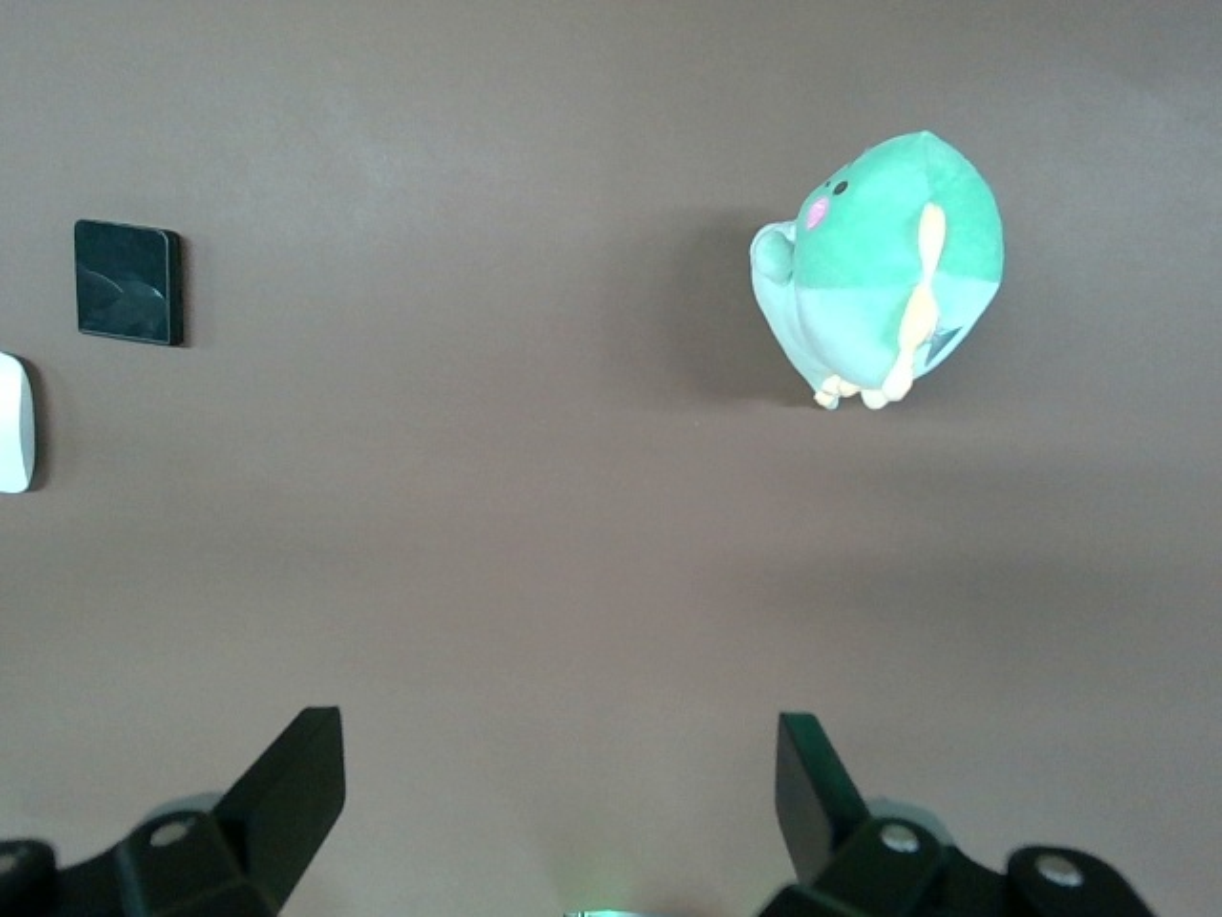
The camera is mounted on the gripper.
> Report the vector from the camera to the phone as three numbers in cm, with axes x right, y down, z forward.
[-36.6, -13.2, 54.9]
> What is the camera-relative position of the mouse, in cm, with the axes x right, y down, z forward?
[-46.9, -3.0, 56.9]
